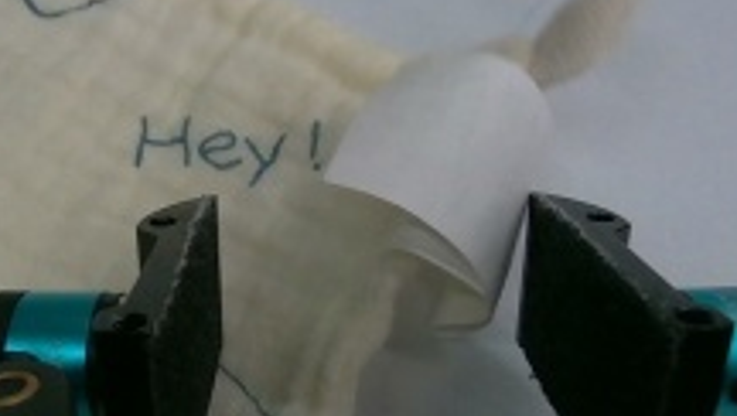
Query: I'd like the distance from the camera to the curled white label seen at [452, 151]. (Unit: cm)
Result: 9.1
Query: depth from camera for the surface at [557, 312]
(Unit: cm)
Result: 8.8
Query: quick q: the surface at [574, 80] under 6 cm from the cam?
Result: no
Query: Depth order question: does the surface at [677, 59] come after the surface at [182, 390] going away from the camera?
Result: yes
Query: Tell me how far into the scene the surface at [22, 230] sits, measured from the camera. (Unit: cm)
Result: 11.3
Query: Determine whether the surface at [162, 117] or the surface at [690, 301] is closer to the camera.
Result: surface at [690, 301]
